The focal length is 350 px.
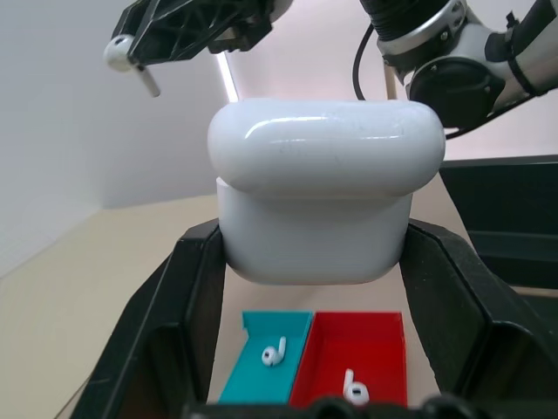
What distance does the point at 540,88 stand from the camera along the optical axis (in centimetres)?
26.1

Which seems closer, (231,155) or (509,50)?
(231,155)

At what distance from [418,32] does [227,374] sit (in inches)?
12.20

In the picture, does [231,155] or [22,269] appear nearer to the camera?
[231,155]

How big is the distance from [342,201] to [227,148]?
3.0 cm

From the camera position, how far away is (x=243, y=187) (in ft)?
0.242

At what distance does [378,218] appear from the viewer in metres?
0.083

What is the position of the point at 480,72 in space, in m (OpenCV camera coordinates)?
(0.154, -0.106, 0.258)

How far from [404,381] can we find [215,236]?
0.216 metres

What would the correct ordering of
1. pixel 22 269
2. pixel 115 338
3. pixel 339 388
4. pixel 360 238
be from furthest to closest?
pixel 22 269 → pixel 339 388 → pixel 360 238 → pixel 115 338

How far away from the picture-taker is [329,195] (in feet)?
0.248

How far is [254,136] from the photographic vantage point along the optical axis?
67 mm

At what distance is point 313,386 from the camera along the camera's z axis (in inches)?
10.15

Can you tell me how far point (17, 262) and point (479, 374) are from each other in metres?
0.790

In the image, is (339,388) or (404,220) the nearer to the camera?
(404,220)

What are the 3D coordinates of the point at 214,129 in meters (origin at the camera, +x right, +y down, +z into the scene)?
(-0.013, -0.017, 0.071)

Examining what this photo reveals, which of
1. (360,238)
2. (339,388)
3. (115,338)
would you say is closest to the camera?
(115,338)

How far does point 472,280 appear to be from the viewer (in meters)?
0.065

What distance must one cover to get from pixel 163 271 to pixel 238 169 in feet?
0.087

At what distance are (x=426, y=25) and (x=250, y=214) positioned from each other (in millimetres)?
241

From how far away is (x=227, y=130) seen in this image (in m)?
0.068

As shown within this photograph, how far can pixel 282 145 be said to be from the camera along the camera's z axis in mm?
67

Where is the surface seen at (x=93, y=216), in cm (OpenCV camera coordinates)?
(-43.8, 1.3, 80.9)
